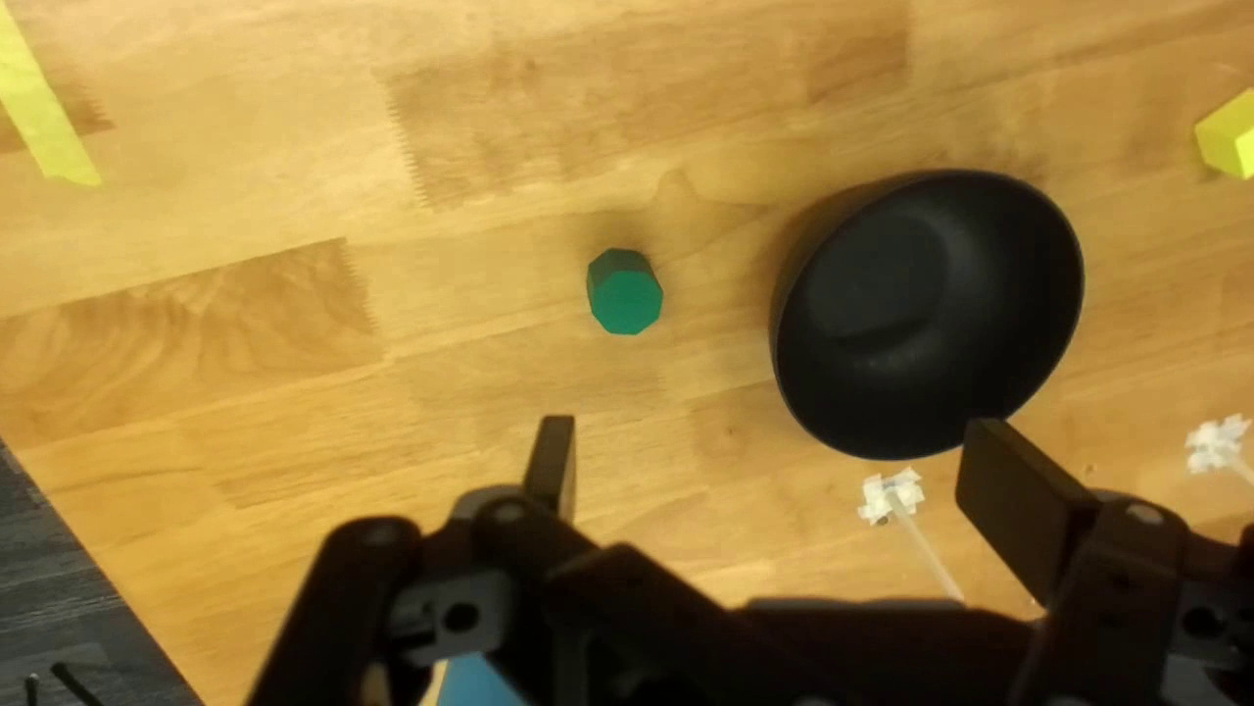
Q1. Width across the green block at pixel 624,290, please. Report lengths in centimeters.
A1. 3.8

